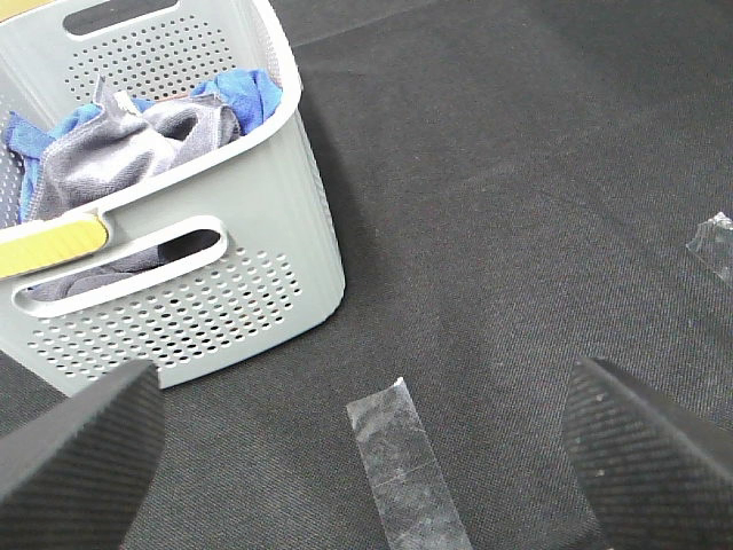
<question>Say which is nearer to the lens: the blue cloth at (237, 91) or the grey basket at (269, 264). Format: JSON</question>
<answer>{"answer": "grey basket"}</answer>
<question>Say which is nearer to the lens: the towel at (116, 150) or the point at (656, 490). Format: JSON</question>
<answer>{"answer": "point at (656, 490)"}</answer>
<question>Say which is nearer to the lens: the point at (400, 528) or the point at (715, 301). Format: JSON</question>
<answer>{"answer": "point at (400, 528)"}</answer>
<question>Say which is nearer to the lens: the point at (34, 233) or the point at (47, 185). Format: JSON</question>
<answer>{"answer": "point at (34, 233)"}</answer>
